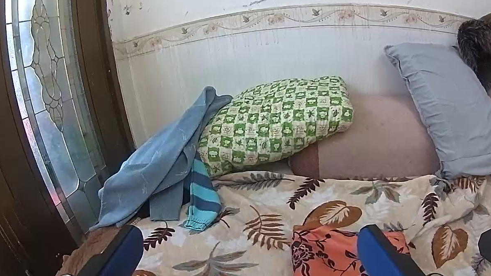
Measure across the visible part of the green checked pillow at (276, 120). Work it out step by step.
Actual size ≈ 50.2 cm
Edge pixels: (199, 143), (348, 99)
Size in the image = √((348 - 199)² + (143 - 99)²) = 155 px
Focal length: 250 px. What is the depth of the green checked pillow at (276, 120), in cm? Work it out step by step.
Depth = focal length × actual size / size in the image = 250 × 50.2 / 155 = 81.0 cm
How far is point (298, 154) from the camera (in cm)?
86.8
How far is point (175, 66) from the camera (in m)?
1.17
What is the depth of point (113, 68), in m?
1.11
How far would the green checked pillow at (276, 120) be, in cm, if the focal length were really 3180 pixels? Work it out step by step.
Depth = focal length × actual size / size in the image = 3180 × 50.2 / 155 = 1029.9 cm
